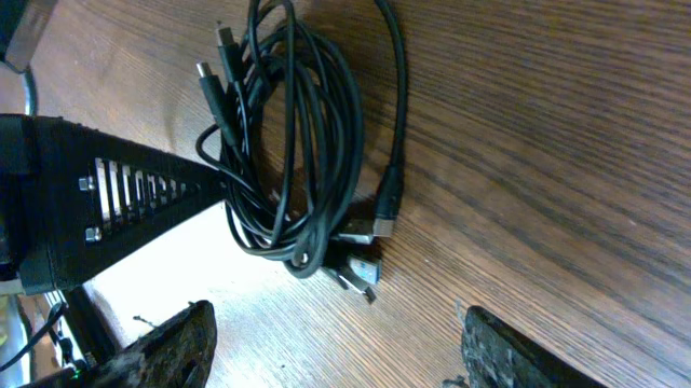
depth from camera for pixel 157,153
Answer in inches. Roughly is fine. approx. 6 in
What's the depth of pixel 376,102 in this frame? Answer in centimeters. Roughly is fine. approx. 14 cm
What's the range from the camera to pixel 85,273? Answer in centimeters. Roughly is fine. approx. 14 cm
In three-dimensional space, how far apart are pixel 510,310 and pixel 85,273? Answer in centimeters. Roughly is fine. approx. 16 cm
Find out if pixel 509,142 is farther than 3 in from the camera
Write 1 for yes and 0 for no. 1
